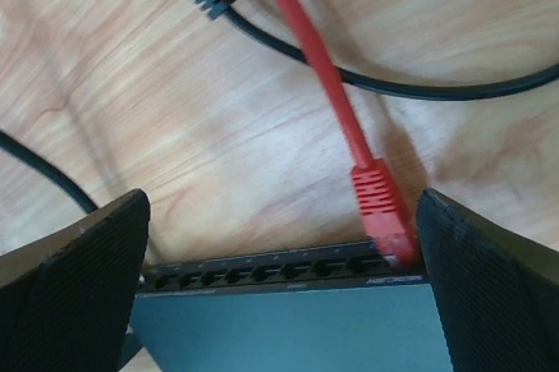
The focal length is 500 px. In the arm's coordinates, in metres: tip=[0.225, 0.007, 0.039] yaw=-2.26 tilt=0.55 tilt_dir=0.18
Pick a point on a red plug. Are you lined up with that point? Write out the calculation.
Red plug: at (385, 214)
Spot straight below the gripper: (318, 153)
Error right in the picture ≈ 0.029 m
Error up in the picture ≈ -0.005 m
Picture right, in the arm's axes = (cos(yaw), sin(yaw)) = (cos(-2.26), sin(-2.26)) = (-0.636, -0.772)
Picture up, in the arm's axes = (-sin(yaw), cos(yaw)) = (0.772, -0.636)
Move = error right × picture right + error up × picture up = 0.029 × (-0.636, -0.772) + (-0.005) × (0.772, -0.636) = (-0.022, -0.019) m
New position = tip + move = (0.225, 0.007) + (-0.022, -0.019) = (0.203, -0.012) m
Distance to move = √((-0.022)² + (-0.019)²) = 0.029 m
Lined up (within 0.02 m)? 0.029 ≥ 0.02, so no
